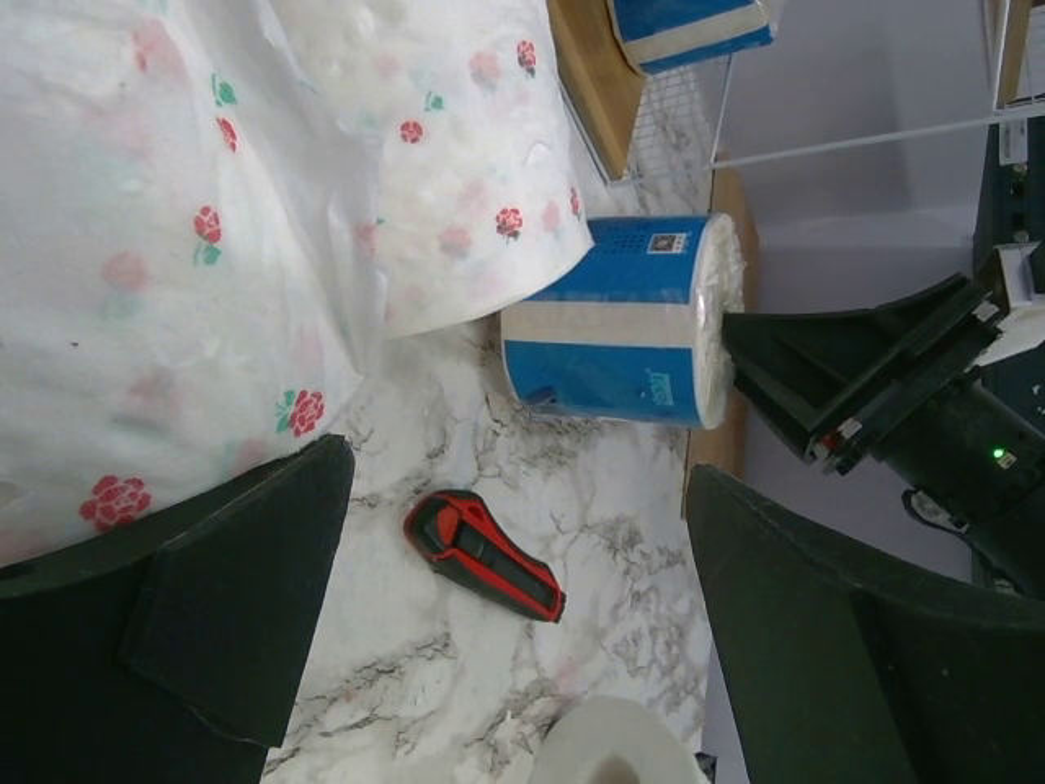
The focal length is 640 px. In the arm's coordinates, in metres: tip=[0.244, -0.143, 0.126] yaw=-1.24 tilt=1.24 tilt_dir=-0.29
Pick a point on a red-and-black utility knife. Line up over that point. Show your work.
Red-and-black utility knife: at (451, 526)
Spot straight below the gripper: (196, 458)
Gap right in the image ≈ 0.117 m
Gap up in the image ≈ -0.040 m
Image right, in the arm's axes = (cos(yaw), sin(yaw)) = (cos(-1.24), sin(-1.24)) = (0.325, -0.946)
Image up, in the arm's axes = (-sin(yaw), cos(yaw)) = (0.946, 0.325)
Move = gap right * image right + gap up * image up = 0.117 * (0.325, -0.946) + (-0.040) * (0.946, 0.325) = (0.000, -0.124) m
Goal = tip + move = (0.244, -0.143) + (0.000, -0.124) = (0.244, -0.267) m
Distance to move = sqrt(0.000^2 + (-0.124)^2) = 0.124 m
Lined up before the move (within 0.02 m)? 0.124 >= 0.02, so no
